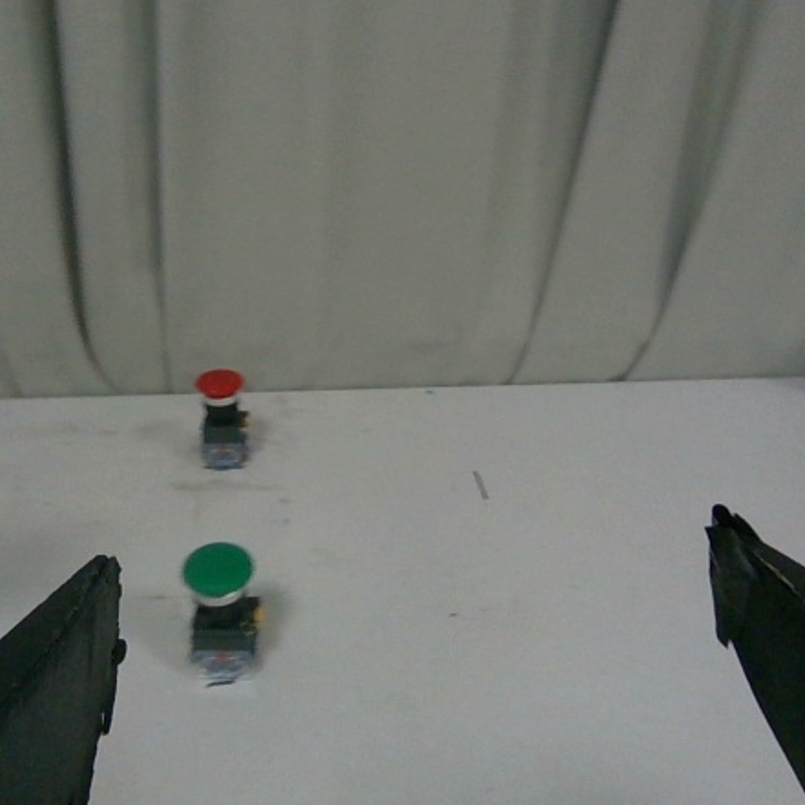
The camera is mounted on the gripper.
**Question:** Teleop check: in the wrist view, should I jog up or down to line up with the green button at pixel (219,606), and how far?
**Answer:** Down by 21.8 cm.

